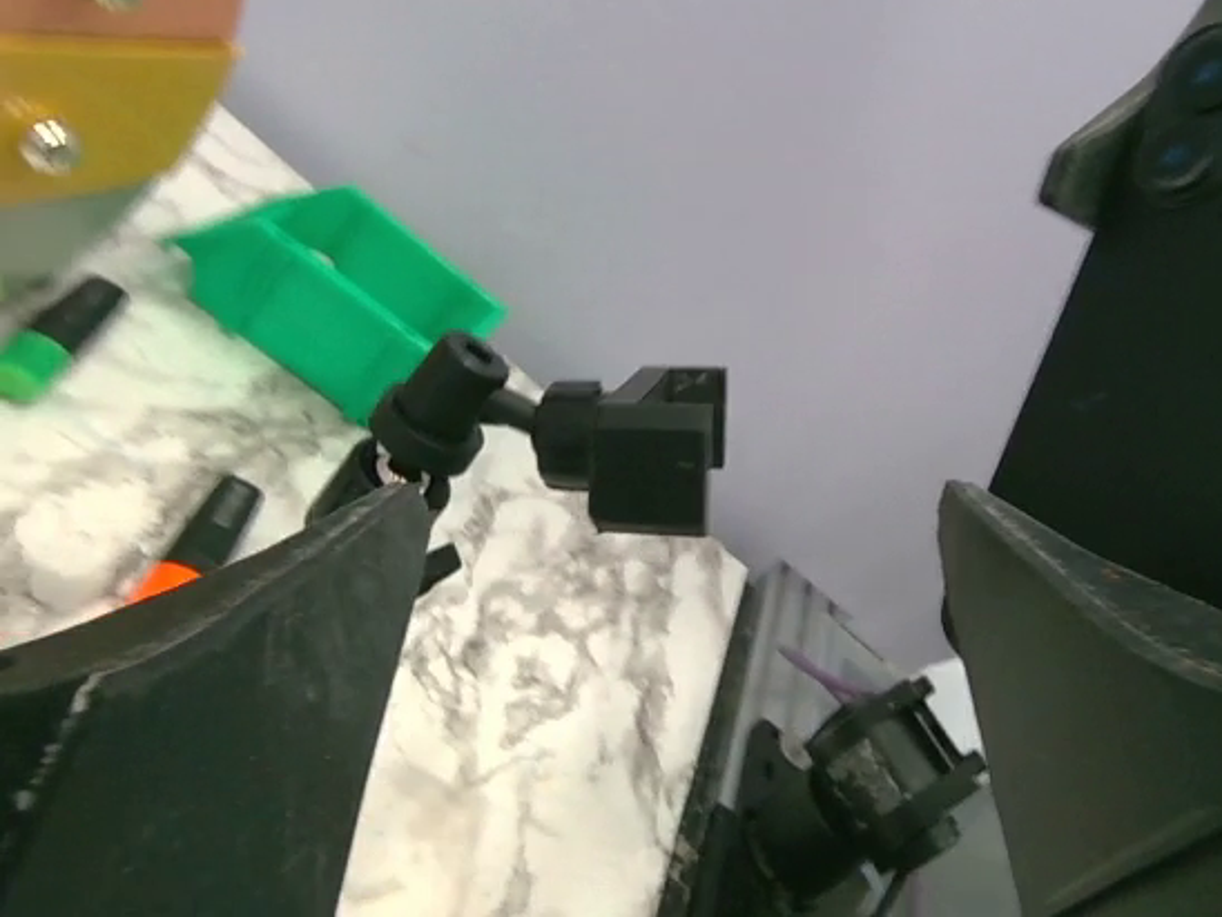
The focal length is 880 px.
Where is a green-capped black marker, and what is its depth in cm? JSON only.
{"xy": [56, 335], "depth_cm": 43.0}
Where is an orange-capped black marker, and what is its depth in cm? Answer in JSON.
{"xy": [210, 536], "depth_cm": 41.2}
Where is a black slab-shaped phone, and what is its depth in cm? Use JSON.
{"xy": [1220, 431], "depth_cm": 16.3}
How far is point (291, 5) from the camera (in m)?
0.724
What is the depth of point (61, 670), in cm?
7.3
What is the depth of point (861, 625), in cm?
82.7
